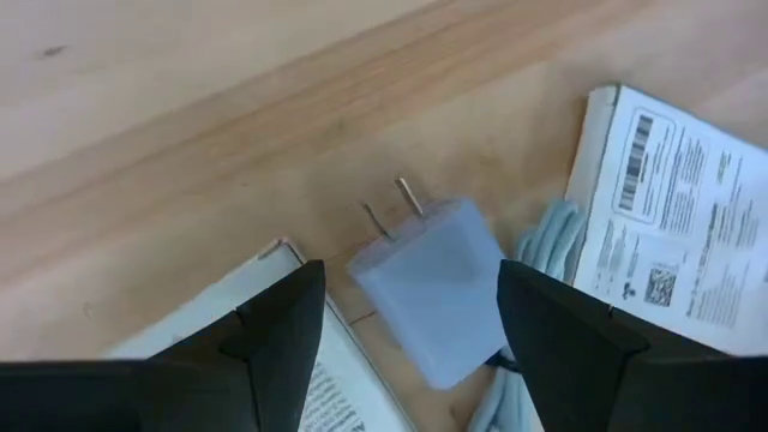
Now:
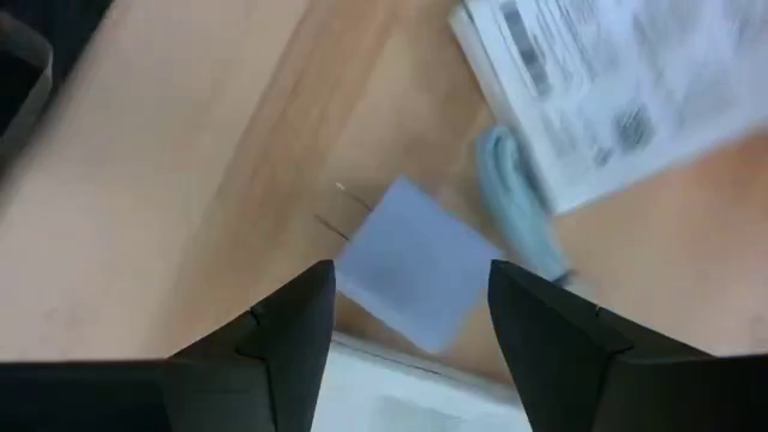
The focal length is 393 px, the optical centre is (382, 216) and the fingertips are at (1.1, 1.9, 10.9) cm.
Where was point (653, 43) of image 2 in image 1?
[713, 235]
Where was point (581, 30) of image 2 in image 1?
[678, 181]
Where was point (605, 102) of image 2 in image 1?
[655, 251]
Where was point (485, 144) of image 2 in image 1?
[558, 210]
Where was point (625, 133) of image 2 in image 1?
[651, 287]
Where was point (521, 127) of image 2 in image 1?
[589, 218]
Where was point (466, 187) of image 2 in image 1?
[503, 233]
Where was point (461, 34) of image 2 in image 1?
[592, 111]
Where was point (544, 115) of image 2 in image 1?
[611, 223]
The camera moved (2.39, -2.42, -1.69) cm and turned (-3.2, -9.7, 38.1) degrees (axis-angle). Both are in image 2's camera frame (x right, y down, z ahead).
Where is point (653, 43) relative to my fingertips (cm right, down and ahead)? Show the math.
In image 1: (713, 235)
Lens distortion: small
With the camera's turn undone = (713, 235) rotated by (3.2, 9.7, -38.1) degrees = (767, -56)
Shift in x = 767 - 653 = 114 px
Pixels from centre = 767 - 382 = 385 px
Depth = (focal length × move right - pixels from centre × move ahead) / shift = (393 × 2.39 - 385 × (-1.69)) / 114 = (939.27 - (-650.65)) / 114 = 1589.92 / 114 = 13.9 cm
Right of the camera ≈ 9.8 cm
Down from the camera ≈ -6.2 cm
From the fingertips = (right, down, depth) - fingertips = (9.8, -6.2, 13.9) - (1.1, 1.9, 10.9) = (8.7, -8.1, 3.0) cm
Between the fingers? no
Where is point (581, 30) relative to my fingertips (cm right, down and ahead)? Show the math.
In image 1: (678, 181)
Lens distortion: small
With the camera's turn undone = (678, 181) rotated by (3.2, 9.7, -38.1) degrees = (689, -76)
Shift in x = 689 - 581 = 108 px
Pixels from centre = 689 - 382 = 307 px
Depth = (focal length × move right - pixels from centre × move ahead) / shift = (393 × 2.39 - 307 × (-1.69)) / 108 = (939.27 - (-518.83)) / 108 = 1458.1 / 108 = 13.5 cm
Right of the camera = (x - centre x) × depth / focal length = (581 - 382) × 13.5 / 393 = 6.8 cm
Down from the camera = (y - centre y) × depth / focal length = (30 - 216) × 13.5 / 393 = -6.4 cm
From the fingertips = (right, down, depth) - fingertips = (6.8, -6.4, 13.5) - (1.1, 1.9, 10.9) = (5.7, -8.3, 2.6) cm
Between the fingers? no
